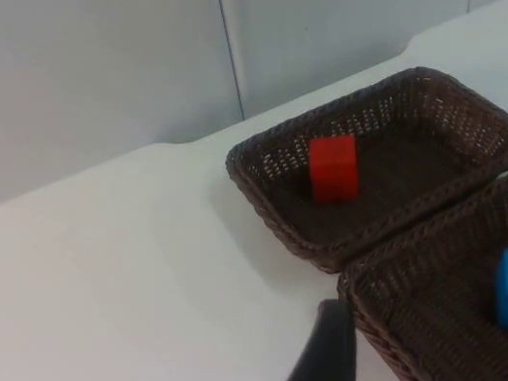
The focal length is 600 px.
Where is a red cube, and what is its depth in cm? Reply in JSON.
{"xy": [332, 154], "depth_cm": 62.2}
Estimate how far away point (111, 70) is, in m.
0.682
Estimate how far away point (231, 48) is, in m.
0.747
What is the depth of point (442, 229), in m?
0.554
